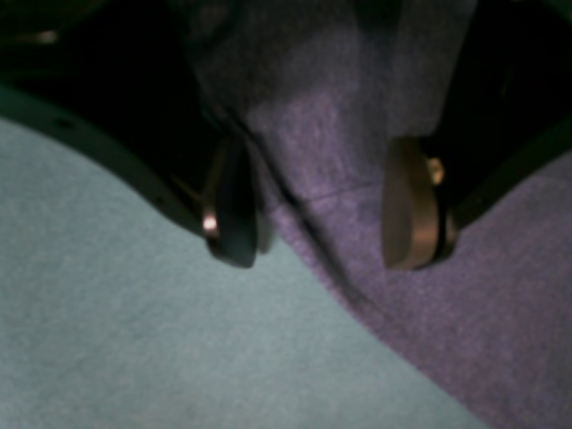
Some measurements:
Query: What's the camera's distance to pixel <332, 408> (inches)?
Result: Maybe 4.8in.
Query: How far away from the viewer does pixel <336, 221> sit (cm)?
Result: That's 11.6cm.
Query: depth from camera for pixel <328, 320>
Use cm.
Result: 12.1cm or so.
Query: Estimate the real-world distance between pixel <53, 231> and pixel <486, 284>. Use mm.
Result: Looks like 170mm.
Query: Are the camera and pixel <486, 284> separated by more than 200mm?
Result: No.
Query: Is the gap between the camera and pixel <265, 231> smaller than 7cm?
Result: No.
